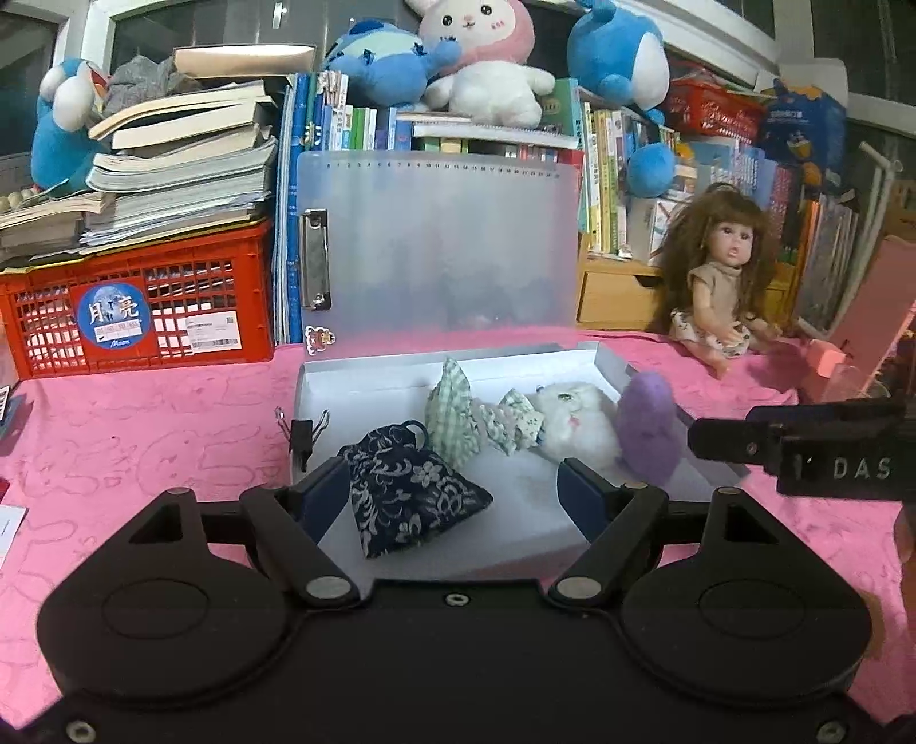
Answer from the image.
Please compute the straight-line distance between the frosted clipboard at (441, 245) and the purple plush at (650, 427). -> 0.288 metres
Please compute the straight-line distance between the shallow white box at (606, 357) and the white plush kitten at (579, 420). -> 0.149 metres
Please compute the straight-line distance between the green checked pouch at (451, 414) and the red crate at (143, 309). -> 0.356 metres
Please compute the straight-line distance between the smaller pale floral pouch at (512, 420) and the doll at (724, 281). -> 0.399 metres
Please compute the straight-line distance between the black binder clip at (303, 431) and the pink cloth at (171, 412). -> 0.164 metres
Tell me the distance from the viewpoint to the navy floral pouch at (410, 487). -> 0.234 metres
